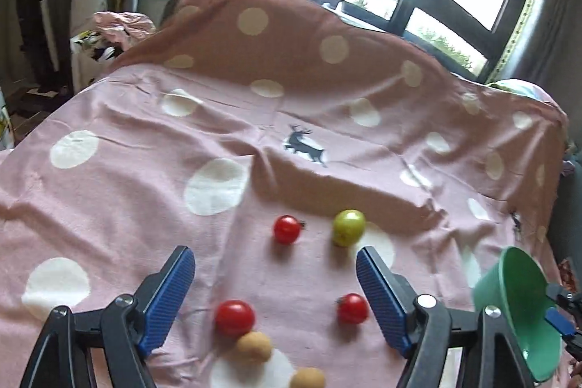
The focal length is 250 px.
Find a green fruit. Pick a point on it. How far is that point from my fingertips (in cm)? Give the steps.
Where the fingertips would meet: at (278, 249), depth ≈ 13.1 cm
Green fruit: at (349, 224), depth ≈ 23.9 cm
Forward = object depth − fingertip depth = 23.9 − 13.1 = 10.8 cm
Right of the fingertips ≈ 7.0 cm
Down from the fingertips ≈ 0.4 cm
Total distance = √(forward² + right² + down²) = √(10.8² + 7.0² + 0.4²) = 12.9 cm
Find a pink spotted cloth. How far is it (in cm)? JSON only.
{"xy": [258, 109], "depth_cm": 39.7}
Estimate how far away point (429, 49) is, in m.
1.026
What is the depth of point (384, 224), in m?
0.288
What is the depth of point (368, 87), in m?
0.475
